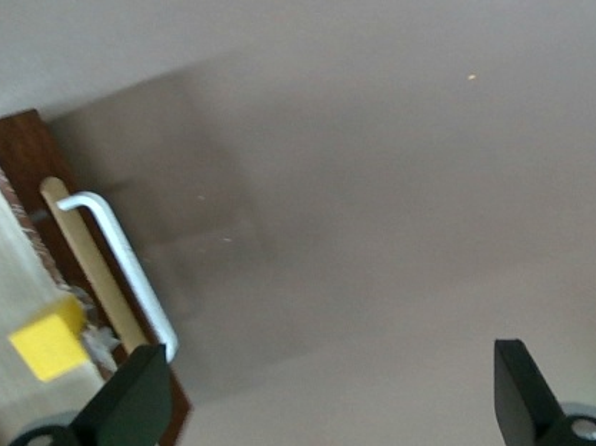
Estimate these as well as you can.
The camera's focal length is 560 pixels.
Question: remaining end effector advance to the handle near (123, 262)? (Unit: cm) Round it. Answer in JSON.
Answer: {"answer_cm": 30}

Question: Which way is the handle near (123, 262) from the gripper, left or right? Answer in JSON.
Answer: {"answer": "left"}

